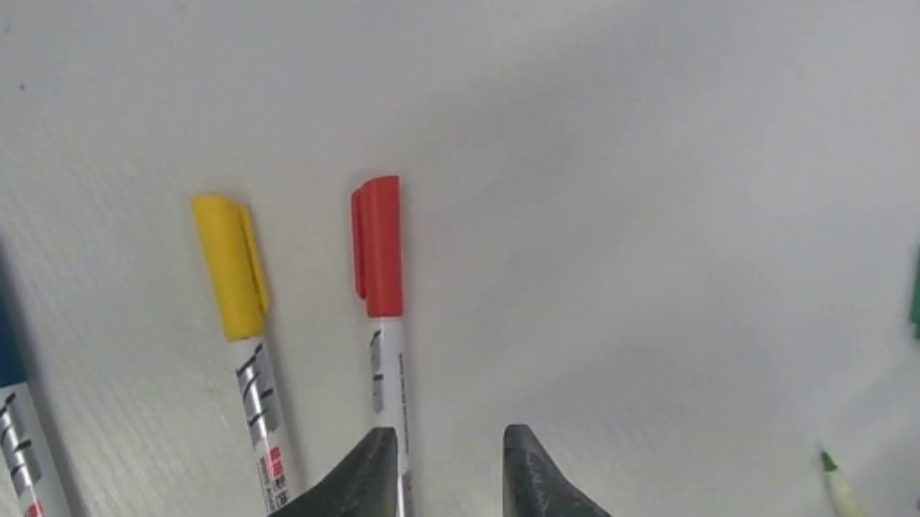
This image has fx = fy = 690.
Before I do anything, I need to know how wide the red cap at (379, 281) is. (Unit: centimetres) Tell me briefly.
Answer: My estimate is 1.4 centimeters.
The yellow cap at (221, 219): how wide in centimetres? Tell me briefly.
Answer: 1.4 centimeters wide.
What is the real-world size of the red cap at (379, 281) at its longest in centimetres? Tell me briefly.
Answer: Looks like 4.0 centimeters.
Need depth of the red cap at (379, 281) from the camera. (Unit: centimetres) Tell me briefly.
Answer: 20.3 centimeters, roughly.
Length of the yellow cap at (221, 219) (longest side) in centimetres? Tell me briefly.
Answer: Looks like 4.0 centimeters.
From the camera, how far is the pen barrel at (31, 468) in centimetres? Tell me briefly.
Answer: Roughly 18.1 centimeters from the viewpoint.
